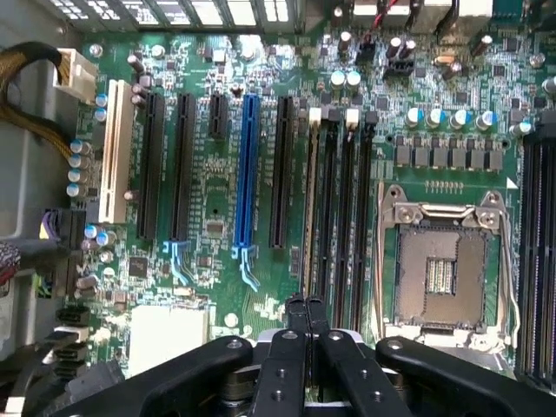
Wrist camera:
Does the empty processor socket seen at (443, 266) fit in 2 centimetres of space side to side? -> No
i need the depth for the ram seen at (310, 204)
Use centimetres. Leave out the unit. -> 20.4
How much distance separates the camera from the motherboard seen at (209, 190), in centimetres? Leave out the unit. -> 21.3
